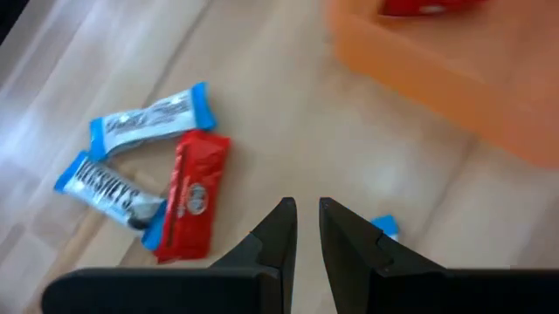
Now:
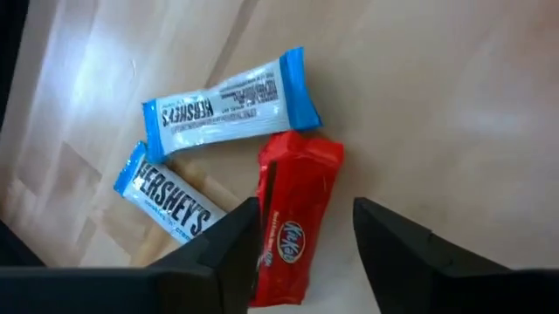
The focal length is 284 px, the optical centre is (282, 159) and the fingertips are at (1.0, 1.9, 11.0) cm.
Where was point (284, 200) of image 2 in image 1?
[193, 168]
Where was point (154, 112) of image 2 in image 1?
[99, 124]
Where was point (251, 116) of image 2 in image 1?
[171, 121]
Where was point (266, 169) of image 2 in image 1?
[181, 150]
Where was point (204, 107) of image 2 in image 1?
[140, 118]
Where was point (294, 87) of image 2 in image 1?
[200, 103]
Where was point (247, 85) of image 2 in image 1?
[170, 103]
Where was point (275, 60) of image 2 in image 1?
[190, 88]
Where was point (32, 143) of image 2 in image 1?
out of view
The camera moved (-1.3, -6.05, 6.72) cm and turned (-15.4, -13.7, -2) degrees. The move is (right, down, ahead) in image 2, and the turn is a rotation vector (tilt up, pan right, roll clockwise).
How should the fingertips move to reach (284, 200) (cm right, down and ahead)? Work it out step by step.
Match in image 1: (193, 168)
Lens distortion: small
Corrected for the turn = (193, 168) rotated by (15.4, 13.7, 2) degrees = (264, 89)
Shift in y = 89 - 200 = -111 px
Pixels from centre = 89 - 159 = -70 px
Depth = (focal length * move down - pixels from centre * move ahead) / shift = (284 * (-6.05) - (-70) * 6.72) / (-111) = (-1718.2 - (-470.4)) / (-111) = -1247.8 / (-111) = 11.2 cm
Right of the camera = (x - centre x) * depth / focal length = (284 - 282) * 11.2 / 284 = 0.1 cm
Down from the camera = (y - centre y) * depth / focal length = (200 - 159) * 11.2 / 284 = 1.6 cm
Offset = (right, down, depth) - fingertips = (0.1, 1.6, 11.2) - (1.0, 1.9, 11.0) = (-0.9, -0.3, 0.2) cm
Would the fingertips close on that exact spot? yes
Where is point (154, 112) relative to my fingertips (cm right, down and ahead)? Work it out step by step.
Match in image 1: (99, 124)
Lens distortion: small
Corrected for the turn = (99, 124) rotated by (15.4, 13.7, 2) degrees = (177, 45)
Shift in y = 45 - 112 = -67 px
Pixels from centre = 45 - 159 = -114 px
Depth = (focal length * move down - pixels from centre * move ahead) / shift = (284 * (-6.05) - (-114) * 6.72) / (-67) = (-1718.2 - (-766.08)) / (-67) = -952.12 / (-67) = 14.2 cm
Right of the camera = (x - centre x) * depth / focal length = (154 - 282) * 14.2 / 284 = -6.4 cm
Down from the camera = (y - centre y) * depth / focal length = (112 - 159) * 14.2 / 284 = -2.4 cm
Offset = (right, down, depth) - fingertips = (-6.4, -2.4, 14.2) - (1.0, 1.9, 11.0) = (-7.4, -4.3, 3.2) cm
Would the fingertips close on that exact spot? no
